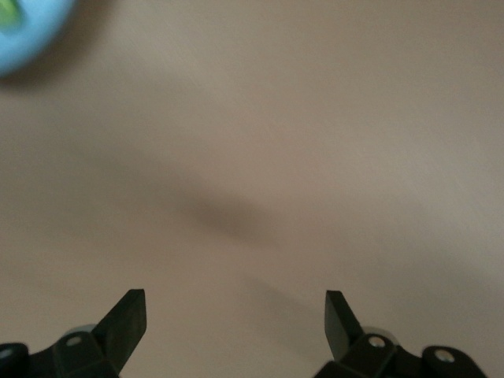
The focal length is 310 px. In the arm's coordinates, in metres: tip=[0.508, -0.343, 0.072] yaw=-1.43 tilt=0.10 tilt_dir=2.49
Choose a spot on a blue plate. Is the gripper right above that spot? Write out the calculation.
Blue plate: pixel (30, 23)
Going straight down, the gripper lands at: (248, 254)
Offset right in the picture ≈ -0.148 m
Offset up in the picture ≈ 0.173 m
Picture right, in the arm's axes = (cos(yaw), sin(yaw)) = (cos(-1.43), sin(-1.43)) = (0.140, -0.990)
Picture up, in the arm's axes = (-sin(yaw), cos(yaw)) = (0.990, 0.140)
Move = offset right × picture right + offset up × picture up = -0.148 × (0.140, -0.990) + 0.173 × (0.990, 0.140) = (0.151, 0.171) m
New position = tip + move = (0.508, -0.343) + (0.151, 0.171) = (0.659, -0.172) m
Distance to move = √(0.151² + 0.171²) = 0.228 m
Lined up (within 0.02 m)? 0.228 ≥ 0.02, so no
